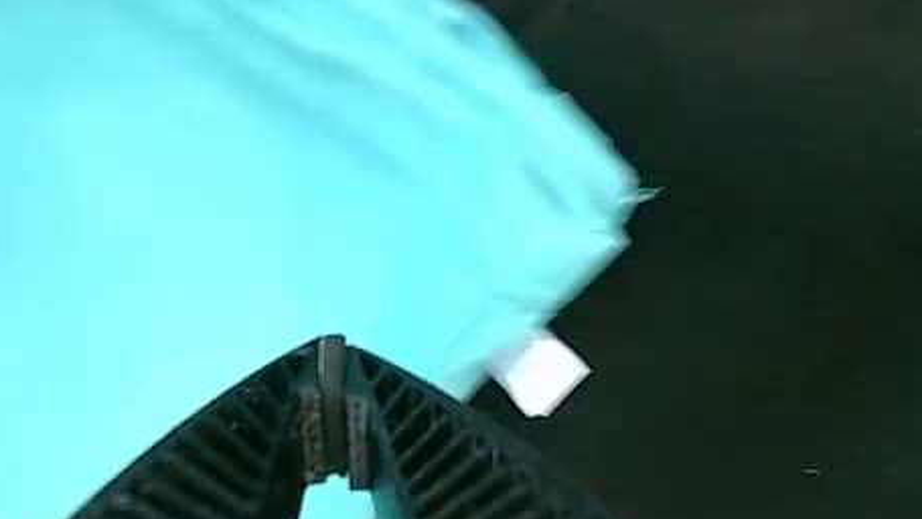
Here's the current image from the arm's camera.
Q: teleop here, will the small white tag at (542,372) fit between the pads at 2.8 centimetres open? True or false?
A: True
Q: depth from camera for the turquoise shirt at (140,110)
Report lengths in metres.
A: Approximately 0.19 metres
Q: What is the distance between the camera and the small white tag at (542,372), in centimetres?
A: Approximately 19 centimetres
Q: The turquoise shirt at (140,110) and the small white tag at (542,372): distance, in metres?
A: Approximately 0.10 metres
